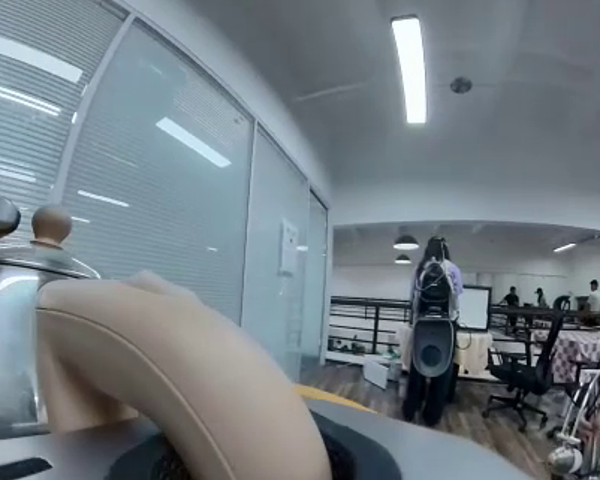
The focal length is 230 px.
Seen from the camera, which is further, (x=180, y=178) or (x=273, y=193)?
(x=273, y=193)

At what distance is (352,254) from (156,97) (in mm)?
4869

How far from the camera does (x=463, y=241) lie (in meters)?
4.56

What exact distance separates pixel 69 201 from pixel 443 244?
251.3 cm

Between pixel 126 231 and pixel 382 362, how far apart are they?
116.24 inches

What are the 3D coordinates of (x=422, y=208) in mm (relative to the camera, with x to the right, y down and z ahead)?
(1784, -491, 3244)

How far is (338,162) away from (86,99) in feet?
11.95

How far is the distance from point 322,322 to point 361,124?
3016 millimetres

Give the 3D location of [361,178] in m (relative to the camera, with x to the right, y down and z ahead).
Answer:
(0.984, -0.986, 3.680)

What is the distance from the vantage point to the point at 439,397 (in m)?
1.52

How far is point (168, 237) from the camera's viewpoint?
3.098ft

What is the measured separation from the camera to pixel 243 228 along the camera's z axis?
1.50 metres

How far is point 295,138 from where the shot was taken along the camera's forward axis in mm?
2469

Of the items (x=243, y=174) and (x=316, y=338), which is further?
(x=316, y=338)

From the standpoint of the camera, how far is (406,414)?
5.433 ft

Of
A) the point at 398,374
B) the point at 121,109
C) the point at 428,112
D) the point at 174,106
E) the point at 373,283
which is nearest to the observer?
the point at 121,109

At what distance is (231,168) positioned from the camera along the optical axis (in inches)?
56.08

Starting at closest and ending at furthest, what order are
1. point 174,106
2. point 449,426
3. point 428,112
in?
point 174,106 → point 449,426 → point 428,112

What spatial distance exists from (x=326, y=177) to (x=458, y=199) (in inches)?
76.57

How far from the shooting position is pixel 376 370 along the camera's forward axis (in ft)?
8.10

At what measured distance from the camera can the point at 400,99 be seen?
9.377 ft

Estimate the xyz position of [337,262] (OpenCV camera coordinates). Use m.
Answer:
(0.880, 0.512, 5.334)
